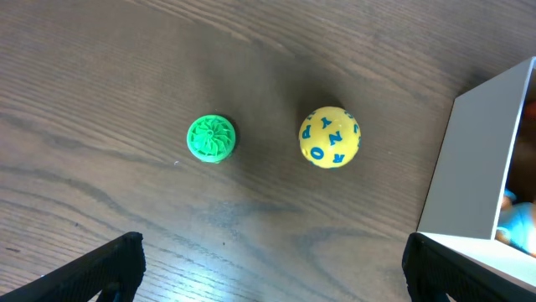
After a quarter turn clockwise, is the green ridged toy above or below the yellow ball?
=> above
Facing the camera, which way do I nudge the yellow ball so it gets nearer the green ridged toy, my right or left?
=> right
